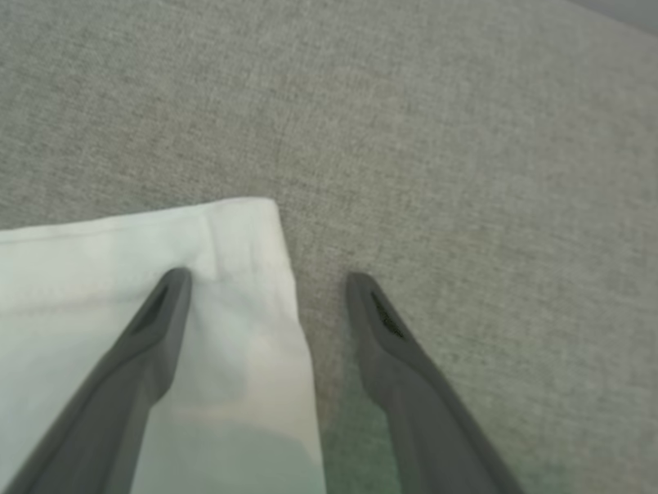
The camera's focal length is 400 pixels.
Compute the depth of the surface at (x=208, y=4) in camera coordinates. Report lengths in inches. approx. 4.3 inches
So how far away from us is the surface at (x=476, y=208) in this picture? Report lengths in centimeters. approx. 11.6 centimeters
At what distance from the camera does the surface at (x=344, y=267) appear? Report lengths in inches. approx. 4.0 inches
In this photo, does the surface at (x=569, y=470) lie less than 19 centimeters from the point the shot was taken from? yep
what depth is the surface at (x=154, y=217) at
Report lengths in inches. approx. 3.6 inches
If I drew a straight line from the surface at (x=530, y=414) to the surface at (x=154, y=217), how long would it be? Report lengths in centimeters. approx. 10.7 centimeters
